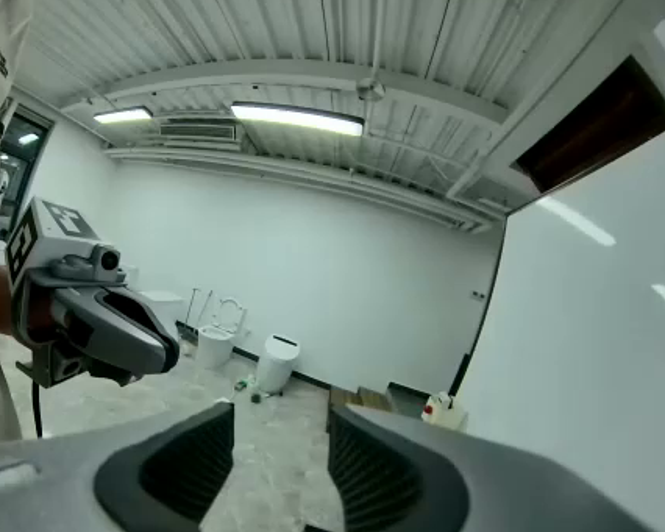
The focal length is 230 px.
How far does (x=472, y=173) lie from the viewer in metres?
1.967

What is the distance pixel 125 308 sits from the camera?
144 mm

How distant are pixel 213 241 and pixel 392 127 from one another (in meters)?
2.650

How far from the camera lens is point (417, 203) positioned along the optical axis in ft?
9.038

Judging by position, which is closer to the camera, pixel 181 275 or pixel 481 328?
pixel 481 328

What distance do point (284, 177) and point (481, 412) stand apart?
3.193 m

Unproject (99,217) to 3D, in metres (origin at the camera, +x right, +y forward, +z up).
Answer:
(-4.361, 3.132, 1.076)

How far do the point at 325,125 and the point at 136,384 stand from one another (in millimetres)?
2670

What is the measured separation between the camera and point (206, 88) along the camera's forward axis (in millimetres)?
1968

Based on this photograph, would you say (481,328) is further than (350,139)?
No

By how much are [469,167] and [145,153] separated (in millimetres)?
4363

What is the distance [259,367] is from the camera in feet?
7.326

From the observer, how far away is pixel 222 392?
5.940ft

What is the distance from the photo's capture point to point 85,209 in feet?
9.155

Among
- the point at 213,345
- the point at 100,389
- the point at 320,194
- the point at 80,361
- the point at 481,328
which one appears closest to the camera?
the point at 80,361

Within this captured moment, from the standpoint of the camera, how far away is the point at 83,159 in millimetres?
2573

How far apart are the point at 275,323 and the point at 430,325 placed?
6.507ft

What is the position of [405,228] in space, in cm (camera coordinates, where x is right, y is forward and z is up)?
(93.9, 307.2, 48.4)

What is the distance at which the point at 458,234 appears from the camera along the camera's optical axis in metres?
3.060

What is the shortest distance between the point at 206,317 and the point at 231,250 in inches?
40.34

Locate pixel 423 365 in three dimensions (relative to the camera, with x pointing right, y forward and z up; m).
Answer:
(1.208, 2.859, -1.243)

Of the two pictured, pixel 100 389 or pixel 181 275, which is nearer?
pixel 100 389

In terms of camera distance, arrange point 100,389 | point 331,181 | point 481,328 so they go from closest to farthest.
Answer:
point 481,328
point 100,389
point 331,181
